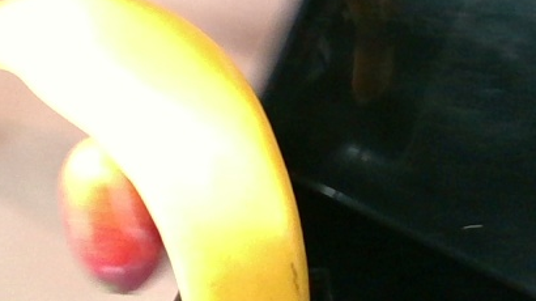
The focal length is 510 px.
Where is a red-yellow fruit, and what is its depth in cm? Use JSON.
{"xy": [109, 225], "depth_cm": 34.1}
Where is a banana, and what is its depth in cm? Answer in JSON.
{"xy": [196, 193], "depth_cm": 11.2}
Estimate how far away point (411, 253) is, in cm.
32.7
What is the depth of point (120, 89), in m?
0.111
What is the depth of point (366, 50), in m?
0.304
